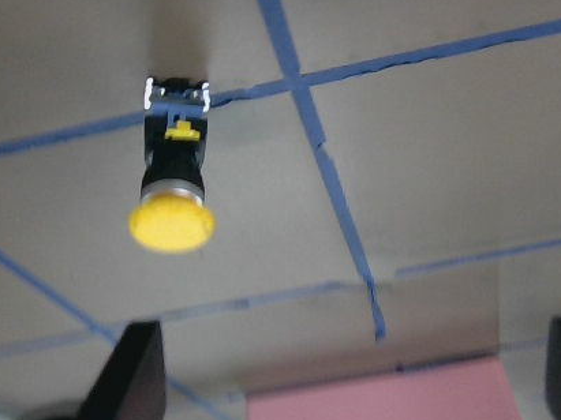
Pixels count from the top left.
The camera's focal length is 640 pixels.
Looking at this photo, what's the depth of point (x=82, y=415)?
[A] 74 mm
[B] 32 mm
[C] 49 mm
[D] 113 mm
[D]
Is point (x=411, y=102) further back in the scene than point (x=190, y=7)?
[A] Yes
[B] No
[A]
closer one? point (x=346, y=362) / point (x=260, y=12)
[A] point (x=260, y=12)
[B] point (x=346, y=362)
[A]
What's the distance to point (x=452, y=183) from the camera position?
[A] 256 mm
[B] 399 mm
[B]
